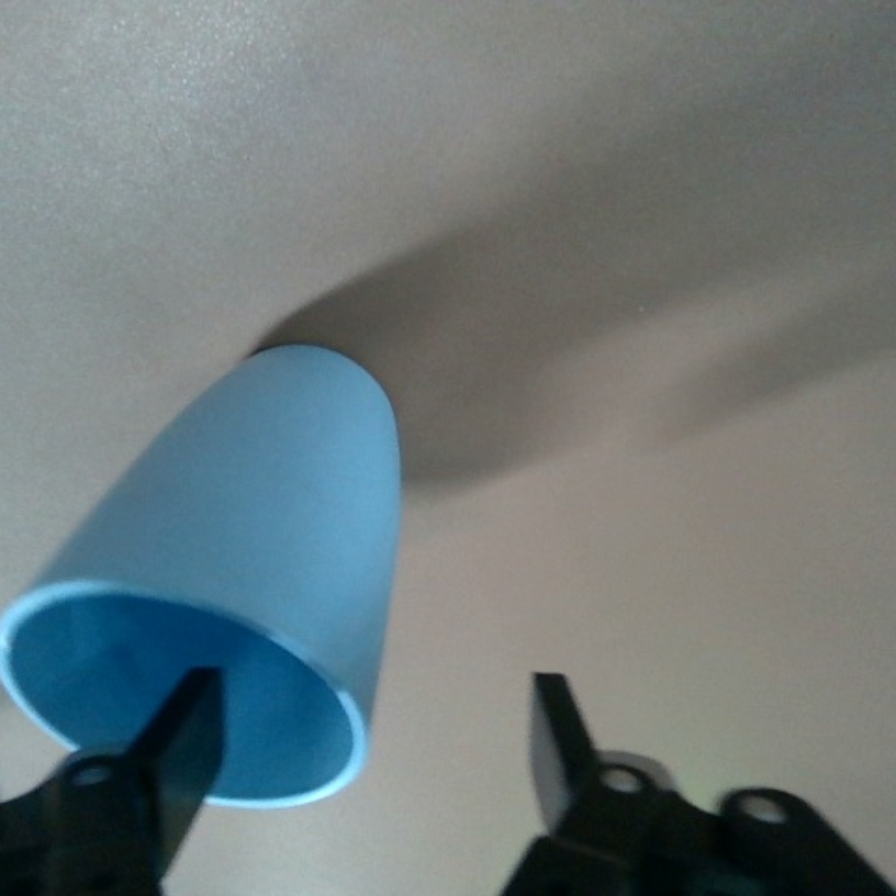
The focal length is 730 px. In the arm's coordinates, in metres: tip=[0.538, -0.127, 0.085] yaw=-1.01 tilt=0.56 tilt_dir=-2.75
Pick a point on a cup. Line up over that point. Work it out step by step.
Cup: pixel (260, 544)
Going straight down, the gripper lands at: (417, 476)
Offset right in the image ≈ -0.019 m
Offset up in the image ≈ 0.054 m (measured parallel to the ground, though from here the point appears below the landing spot)
Image right, in the arm's axes = (cos(yaw), sin(yaw)) = (cos(-1.01), sin(-1.01)) = (0.532, -0.847)
Image up, in the arm's axes = (-sin(yaw), cos(yaw)) = (0.847, 0.532)
Move = offset right * image right + offset up * image up = -0.019 * (0.532, -0.847) + 0.054 * (0.847, 0.532) = (0.036, 0.045) m
New position = tip + move = (0.538, -0.127) + (0.036, 0.045) = (0.574, -0.082) m
Length of the move = sqrt(0.036^2 + 0.045^2) = 0.058 m
Lined up already (within 0.02 m)? 0.058 >= 0.02, so no
